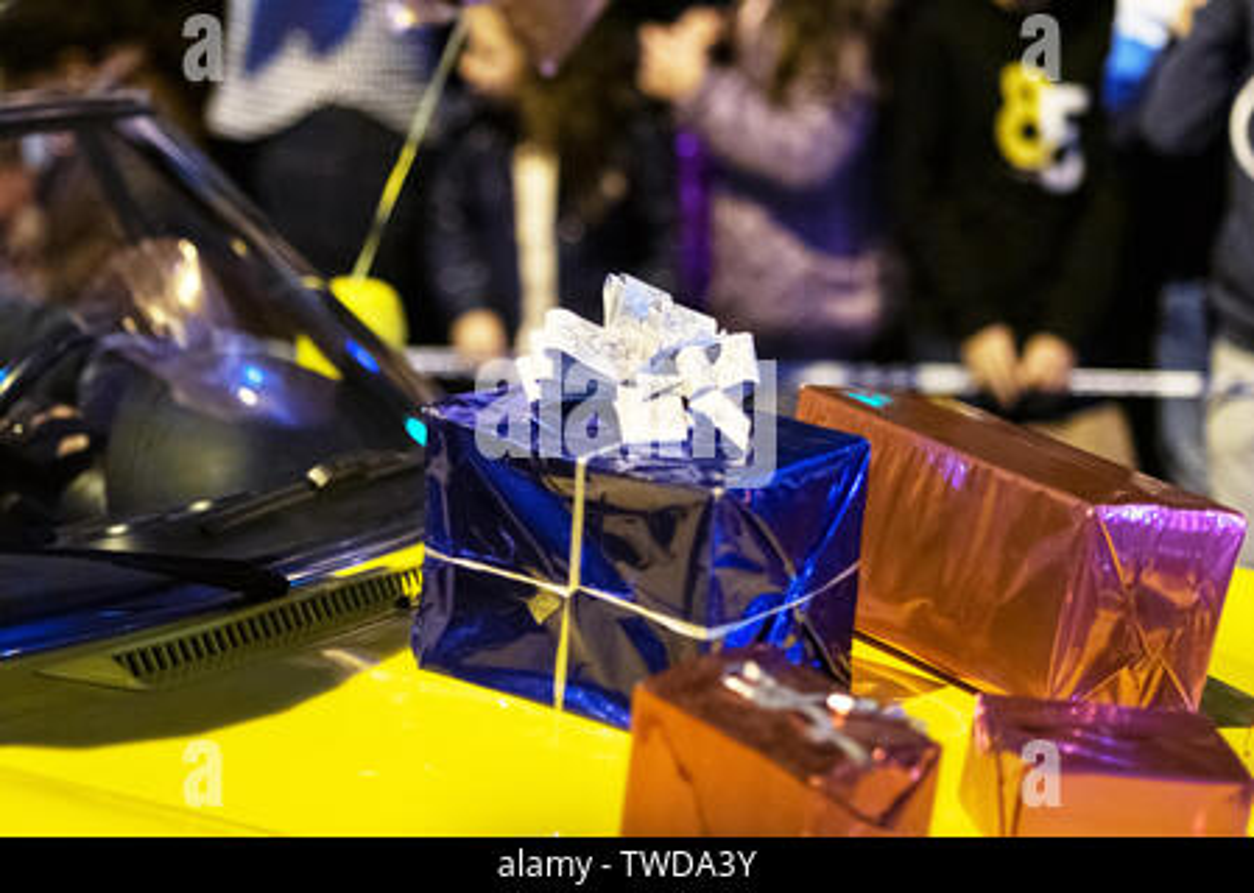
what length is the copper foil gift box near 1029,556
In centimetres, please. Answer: 42.8 cm
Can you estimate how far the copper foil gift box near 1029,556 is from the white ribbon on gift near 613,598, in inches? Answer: 14.9 in
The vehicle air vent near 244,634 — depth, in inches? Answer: 87.9 in
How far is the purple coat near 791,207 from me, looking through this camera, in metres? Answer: 3.728 m
